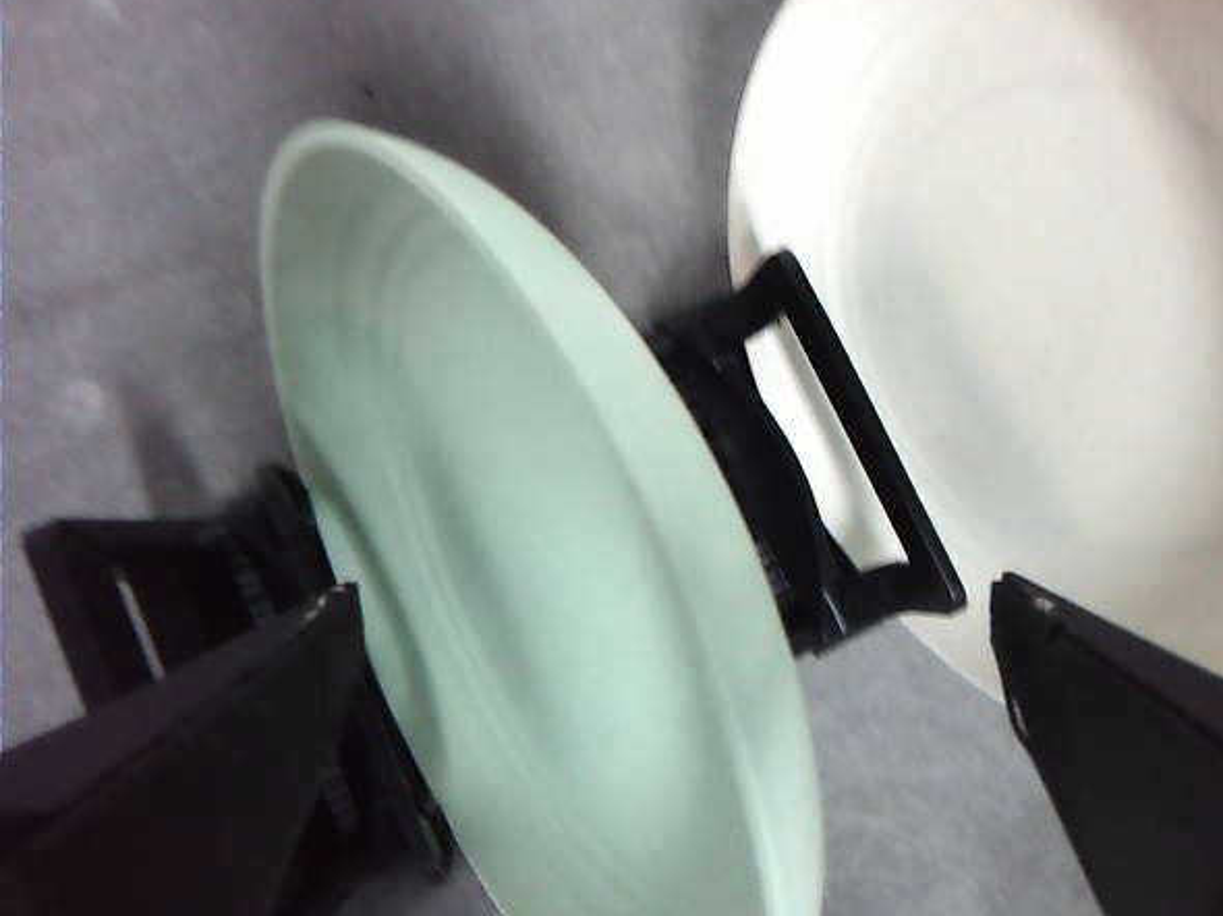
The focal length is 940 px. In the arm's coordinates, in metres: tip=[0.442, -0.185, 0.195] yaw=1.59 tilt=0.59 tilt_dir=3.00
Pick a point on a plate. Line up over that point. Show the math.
Plate: pixel (542, 583)
Going straight down, the gripper lands at: (678, 610)
Offset right in the image ≈ -0.023 m
Offset up in the image ≈ 0.008 m
Image right, in the arm's axes = (cos(yaw), sin(yaw)) = (cos(1.59), sin(1.59)) = (-0.019, 1.000)
Image up, in the arm's axes = (-sin(yaw), cos(yaw)) = (-1.000, -0.019)
Move = offset right · image right + offset up · image up = -0.023 · (-0.019, 1.000) + 0.008 · (-1.000, -0.019) = (-0.008, -0.023) m
Goal = tip + move = (0.442, -0.185) + (-0.008, -0.023) = (0.434, -0.208) m
Distance to move = √((-0.008)² + (-0.023)²) = 0.024 m
Lined up to begin with (within 0.02 m)? 0.024 ≥ 0.02, so no
